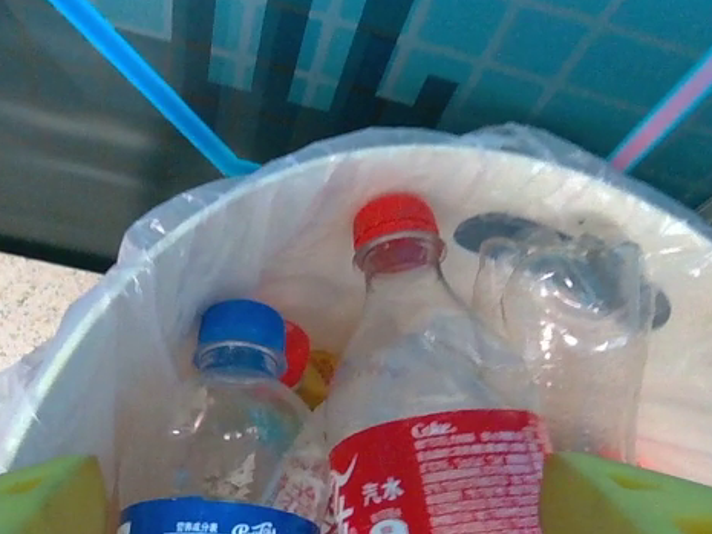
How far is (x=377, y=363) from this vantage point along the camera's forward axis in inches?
6.87

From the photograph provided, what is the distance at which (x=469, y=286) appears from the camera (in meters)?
0.25

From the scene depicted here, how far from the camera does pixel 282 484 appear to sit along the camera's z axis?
17.0 centimetres

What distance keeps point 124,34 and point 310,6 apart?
96 millimetres

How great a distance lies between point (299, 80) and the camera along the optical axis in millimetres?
305

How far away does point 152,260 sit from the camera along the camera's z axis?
0.488 feet

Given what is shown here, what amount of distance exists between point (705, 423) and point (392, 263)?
0.14 metres

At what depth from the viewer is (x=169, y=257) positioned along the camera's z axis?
0.15 meters

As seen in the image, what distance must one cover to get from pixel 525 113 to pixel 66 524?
0.949 ft

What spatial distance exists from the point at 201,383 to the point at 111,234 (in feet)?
0.92

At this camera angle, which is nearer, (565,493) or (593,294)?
(565,493)

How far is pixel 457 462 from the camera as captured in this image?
148mm

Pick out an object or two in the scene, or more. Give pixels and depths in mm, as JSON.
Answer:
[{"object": "red label", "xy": [434, 516], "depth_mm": 142}]

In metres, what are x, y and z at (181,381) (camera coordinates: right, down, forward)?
(-0.056, 0.037, 0.188)

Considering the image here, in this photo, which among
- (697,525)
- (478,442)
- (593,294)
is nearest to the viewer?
(697,525)

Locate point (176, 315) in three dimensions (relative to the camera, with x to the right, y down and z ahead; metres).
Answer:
(-0.052, 0.014, 0.172)

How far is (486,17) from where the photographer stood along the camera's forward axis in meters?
0.27

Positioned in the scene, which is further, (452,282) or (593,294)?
(452,282)
